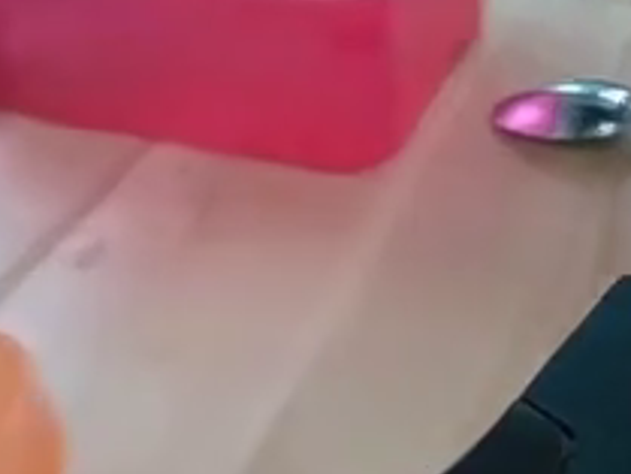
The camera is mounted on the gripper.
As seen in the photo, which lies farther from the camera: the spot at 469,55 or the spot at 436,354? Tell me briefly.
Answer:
Looks like the spot at 469,55.
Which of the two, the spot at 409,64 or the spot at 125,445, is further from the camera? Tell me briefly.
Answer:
Probably the spot at 409,64.
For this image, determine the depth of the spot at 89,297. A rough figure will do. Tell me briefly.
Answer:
It's 11 inches away.
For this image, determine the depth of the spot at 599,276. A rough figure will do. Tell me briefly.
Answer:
Approximately 10 inches.
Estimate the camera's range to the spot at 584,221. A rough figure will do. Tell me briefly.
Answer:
The spot at 584,221 sits about 11 inches away.
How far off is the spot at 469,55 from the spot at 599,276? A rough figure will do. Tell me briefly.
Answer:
They're about 5 inches apart.
